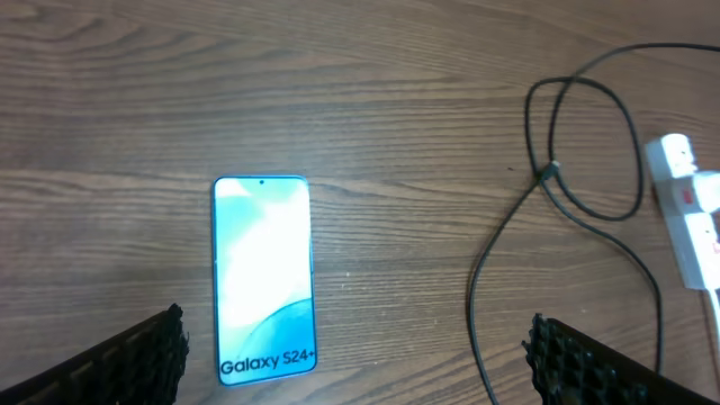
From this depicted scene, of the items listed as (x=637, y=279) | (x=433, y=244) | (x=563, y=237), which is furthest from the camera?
(x=637, y=279)

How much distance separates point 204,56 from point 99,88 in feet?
0.268

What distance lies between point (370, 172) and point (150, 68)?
0.201 m

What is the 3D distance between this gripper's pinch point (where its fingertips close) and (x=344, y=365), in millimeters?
237

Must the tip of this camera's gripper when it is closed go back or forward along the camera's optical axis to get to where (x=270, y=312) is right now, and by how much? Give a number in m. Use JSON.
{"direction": "forward", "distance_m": 0.190}

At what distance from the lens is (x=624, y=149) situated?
1.581 ft

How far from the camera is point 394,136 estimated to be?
35.8 centimetres

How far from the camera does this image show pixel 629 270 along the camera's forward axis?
0.450 metres

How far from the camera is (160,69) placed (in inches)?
11.45

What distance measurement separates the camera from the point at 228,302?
276 mm

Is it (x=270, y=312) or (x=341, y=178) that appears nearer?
(x=270, y=312)

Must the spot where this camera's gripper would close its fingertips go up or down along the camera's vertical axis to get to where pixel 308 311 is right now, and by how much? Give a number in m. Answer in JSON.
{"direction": "down", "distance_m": 0.053}

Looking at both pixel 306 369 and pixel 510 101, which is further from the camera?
pixel 510 101

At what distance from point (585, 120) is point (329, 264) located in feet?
1.247

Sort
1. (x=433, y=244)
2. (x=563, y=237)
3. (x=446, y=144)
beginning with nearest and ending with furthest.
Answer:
(x=433, y=244) → (x=446, y=144) → (x=563, y=237)

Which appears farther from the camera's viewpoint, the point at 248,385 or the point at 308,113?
the point at 308,113

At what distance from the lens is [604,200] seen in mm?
453

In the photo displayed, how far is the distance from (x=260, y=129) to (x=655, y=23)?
2.045 feet

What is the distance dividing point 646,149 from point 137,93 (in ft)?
1.972

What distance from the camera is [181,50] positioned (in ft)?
0.981

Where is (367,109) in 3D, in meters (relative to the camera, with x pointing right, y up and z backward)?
(0.006, 0.090, -0.352)

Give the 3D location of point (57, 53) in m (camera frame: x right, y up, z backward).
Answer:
(-0.224, 0.111, -0.268)

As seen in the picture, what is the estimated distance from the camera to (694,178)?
17.40 inches

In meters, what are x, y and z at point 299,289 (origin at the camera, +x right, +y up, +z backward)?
(-0.049, -0.070, -0.295)

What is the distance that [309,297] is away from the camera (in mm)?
297

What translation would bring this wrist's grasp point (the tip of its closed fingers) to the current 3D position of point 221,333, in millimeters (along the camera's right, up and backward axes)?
(-103, -63, -175)

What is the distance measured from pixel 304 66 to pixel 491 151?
21.5 cm
